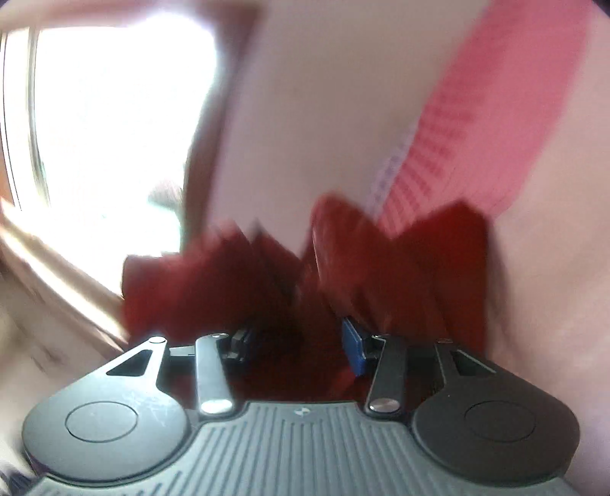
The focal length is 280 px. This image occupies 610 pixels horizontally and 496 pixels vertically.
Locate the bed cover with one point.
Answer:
[476,114]

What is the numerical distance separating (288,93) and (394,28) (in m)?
0.200

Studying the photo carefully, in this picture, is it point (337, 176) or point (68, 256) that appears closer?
point (337, 176)

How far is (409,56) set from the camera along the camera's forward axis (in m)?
0.311

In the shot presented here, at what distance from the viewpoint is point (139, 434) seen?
0.141 feet

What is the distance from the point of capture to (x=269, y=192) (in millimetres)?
541

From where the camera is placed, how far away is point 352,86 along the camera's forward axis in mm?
369

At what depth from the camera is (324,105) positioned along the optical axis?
0.401m

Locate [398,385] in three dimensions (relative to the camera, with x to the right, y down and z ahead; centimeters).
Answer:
(2.3, 3.2, 6.4)

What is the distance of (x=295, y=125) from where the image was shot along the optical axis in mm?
438

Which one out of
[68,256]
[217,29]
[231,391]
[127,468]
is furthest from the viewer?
[68,256]

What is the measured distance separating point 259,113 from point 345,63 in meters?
0.171

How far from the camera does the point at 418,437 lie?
0.046 metres

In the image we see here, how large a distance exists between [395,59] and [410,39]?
0.135 ft

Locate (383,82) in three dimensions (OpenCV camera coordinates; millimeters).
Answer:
(112, -258, 350)

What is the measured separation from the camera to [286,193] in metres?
0.532

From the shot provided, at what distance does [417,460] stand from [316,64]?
458 mm

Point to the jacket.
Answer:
(400,259)

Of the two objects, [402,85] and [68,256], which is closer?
[402,85]
